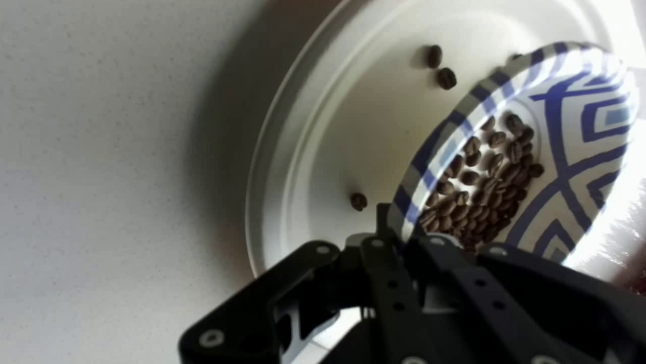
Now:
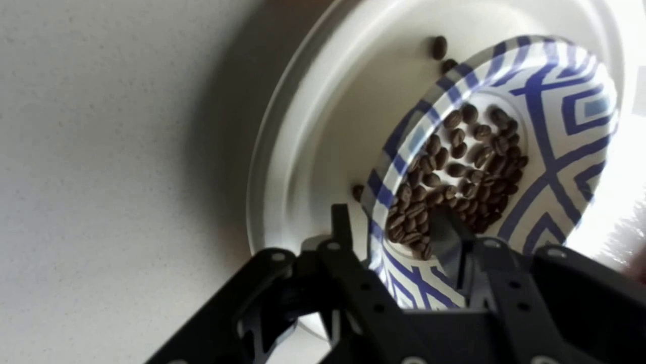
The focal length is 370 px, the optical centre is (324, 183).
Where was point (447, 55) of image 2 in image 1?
[442, 64]
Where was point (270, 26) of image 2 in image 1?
[267, 37]
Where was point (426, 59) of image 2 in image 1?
[421, 68]
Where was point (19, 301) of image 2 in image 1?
[17, 316]
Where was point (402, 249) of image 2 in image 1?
hidden
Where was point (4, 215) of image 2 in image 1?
[2, 230]
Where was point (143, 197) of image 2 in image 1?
[141, 209]
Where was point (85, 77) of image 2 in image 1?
[83, 91]
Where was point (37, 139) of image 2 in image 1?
[34, 153]
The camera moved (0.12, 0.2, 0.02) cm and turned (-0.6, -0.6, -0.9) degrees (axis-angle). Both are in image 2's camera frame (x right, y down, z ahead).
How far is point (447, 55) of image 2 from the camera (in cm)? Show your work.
In image 1: (442, 64)
Lens distortion: small
Without the rotation = (442, 64) rotated by (0.6, 0.6, 0.9) degrees = (449, 61)
Disparity in y = 61 - 55 = 6 px, too small to triangulate
Depth ≈ 17.0 cm
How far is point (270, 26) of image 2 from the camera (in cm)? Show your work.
In image 1: (267, 37)
Lens distortion: small
Without the rotation = (267, 37) rotated by (0.6, 0.6, 0.9) degrees = (273, 32)
Disparity in y = 32 - 26 = 6 px, too small to triangulate
Depth ≈ 13.4 cm
